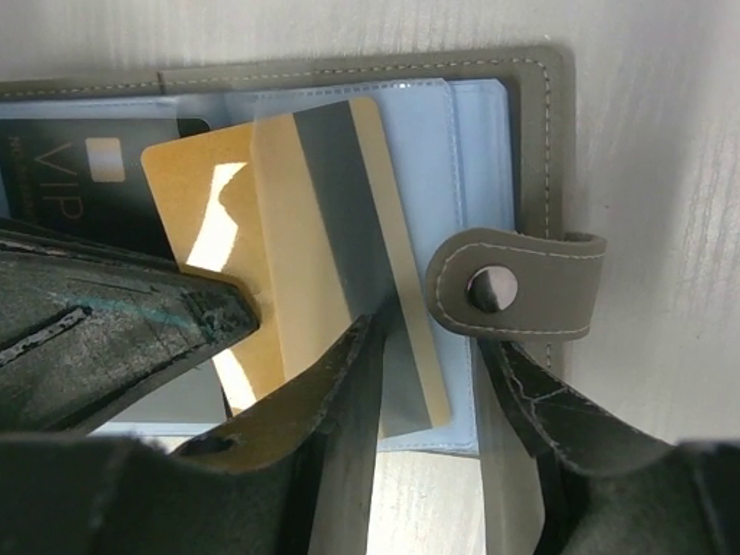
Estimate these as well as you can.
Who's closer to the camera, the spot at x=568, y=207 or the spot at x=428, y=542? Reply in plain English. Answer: Looking at the spot at x=568, y=207 and the spot at x=428, y=542, the camera sits closer to the spot at x=568, y=207.
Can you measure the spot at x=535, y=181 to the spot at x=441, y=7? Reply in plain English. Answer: The real-world distance between the spot at x=535, y=181 and the spot at x=441, y=7 is approximately 44 millimetres.
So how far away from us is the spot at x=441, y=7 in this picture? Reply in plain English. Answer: From where the picture was taken, the spot at x=441, y=7 is about 136 millimetres away.
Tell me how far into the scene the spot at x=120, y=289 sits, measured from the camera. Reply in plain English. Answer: The spot at x=120, y=289 lies at roughly 145 millimetres from the camera.
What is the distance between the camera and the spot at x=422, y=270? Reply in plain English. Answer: The distance from the camera to the spot at x=422, y=270 comes out to 146 millimetres.
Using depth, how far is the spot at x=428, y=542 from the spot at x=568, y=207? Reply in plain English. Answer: From the spot at x=428, y=542 to the spot at x=568, y=207 it is 109 millimetres.
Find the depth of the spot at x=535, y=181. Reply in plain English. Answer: From where the picture was taken, the spot at x=535, y=181 is about 139 millimetres away.
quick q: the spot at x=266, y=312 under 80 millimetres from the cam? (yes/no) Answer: no
